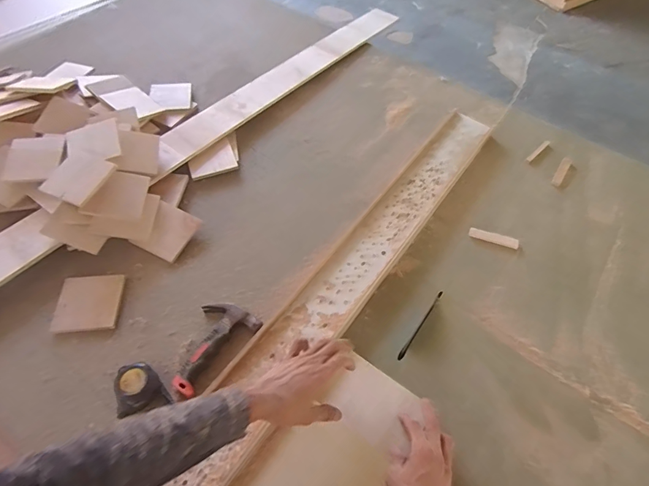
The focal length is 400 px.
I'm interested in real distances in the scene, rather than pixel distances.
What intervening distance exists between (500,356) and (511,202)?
0.35m

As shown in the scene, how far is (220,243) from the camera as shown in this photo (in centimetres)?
79.0

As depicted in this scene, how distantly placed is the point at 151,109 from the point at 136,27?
338 millimetres

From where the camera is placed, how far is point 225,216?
82.5 centimetres

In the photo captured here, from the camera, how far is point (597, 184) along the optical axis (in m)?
0.88

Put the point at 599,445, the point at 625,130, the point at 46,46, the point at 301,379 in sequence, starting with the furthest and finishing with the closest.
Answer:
the point at 625,130 → the point at 46,46 → the point at 599,445 → the point at 301,379

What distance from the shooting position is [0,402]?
24.65 inches

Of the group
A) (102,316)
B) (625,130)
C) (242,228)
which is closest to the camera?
(102,316)

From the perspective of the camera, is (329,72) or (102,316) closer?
(102,316)

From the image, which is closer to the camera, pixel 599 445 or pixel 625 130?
pixel 599 445

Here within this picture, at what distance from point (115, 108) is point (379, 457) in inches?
34.38

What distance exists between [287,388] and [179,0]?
1.13 m

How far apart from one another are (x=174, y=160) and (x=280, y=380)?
0.56 m

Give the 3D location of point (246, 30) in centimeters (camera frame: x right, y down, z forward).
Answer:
(-22.9, -62.4, 117.1)

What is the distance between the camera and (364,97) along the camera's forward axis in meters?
1.04

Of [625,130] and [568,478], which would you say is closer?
[568,478]

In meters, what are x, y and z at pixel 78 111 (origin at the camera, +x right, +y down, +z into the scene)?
(-0.523, -0.282, 0.878)

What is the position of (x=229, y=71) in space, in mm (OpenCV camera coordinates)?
(-249, -453, 1060)

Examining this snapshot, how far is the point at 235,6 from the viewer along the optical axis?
1165 mm

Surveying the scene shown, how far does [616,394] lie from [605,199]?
0.44m

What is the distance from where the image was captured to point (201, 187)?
860 millimetres

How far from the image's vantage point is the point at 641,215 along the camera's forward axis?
85.4 centimetres

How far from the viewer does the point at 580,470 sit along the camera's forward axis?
0.58 metres
